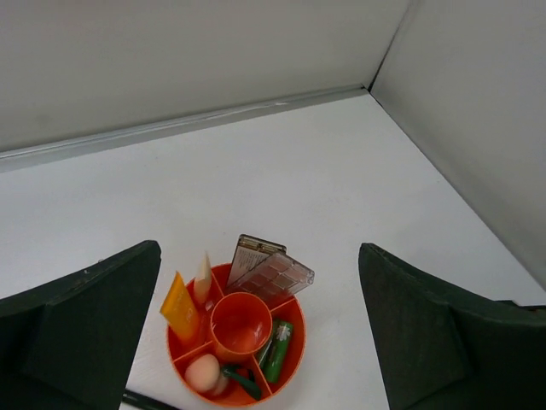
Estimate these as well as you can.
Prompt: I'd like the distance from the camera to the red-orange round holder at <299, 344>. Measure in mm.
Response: About 366 mm from the camera.

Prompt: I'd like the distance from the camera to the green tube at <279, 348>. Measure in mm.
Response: About 378 mm from the camera.

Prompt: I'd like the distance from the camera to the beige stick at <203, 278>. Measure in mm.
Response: About 340 mm from the camera.

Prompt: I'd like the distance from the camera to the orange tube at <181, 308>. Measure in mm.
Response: About 326 mm from the camera.

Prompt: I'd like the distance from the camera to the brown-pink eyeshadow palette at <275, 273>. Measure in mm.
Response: About 353 mm from the camera.

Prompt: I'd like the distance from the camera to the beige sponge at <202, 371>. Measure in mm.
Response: About 335 mm from the camera.

